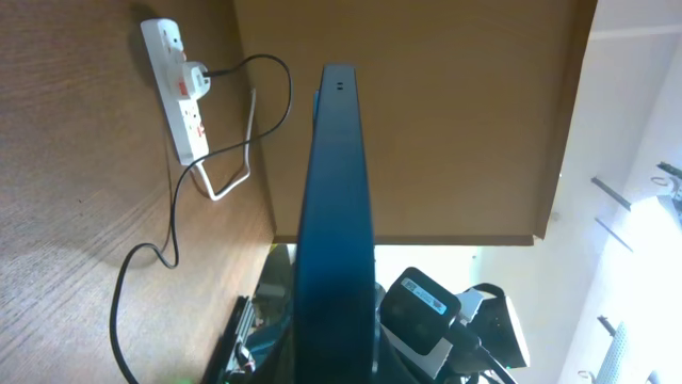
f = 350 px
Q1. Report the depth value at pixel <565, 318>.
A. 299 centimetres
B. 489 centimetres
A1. A. 299 centimetres

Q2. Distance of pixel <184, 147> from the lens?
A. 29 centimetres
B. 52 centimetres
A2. B. 52 centimetres

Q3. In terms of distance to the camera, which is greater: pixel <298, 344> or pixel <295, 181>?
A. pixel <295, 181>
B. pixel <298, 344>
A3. A. pixel <295, 181>

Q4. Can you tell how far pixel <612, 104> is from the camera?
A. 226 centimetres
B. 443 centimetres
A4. A. 226 centimetres

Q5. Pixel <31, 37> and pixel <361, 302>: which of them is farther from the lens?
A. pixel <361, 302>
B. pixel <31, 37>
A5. B. pixel <31, 37>

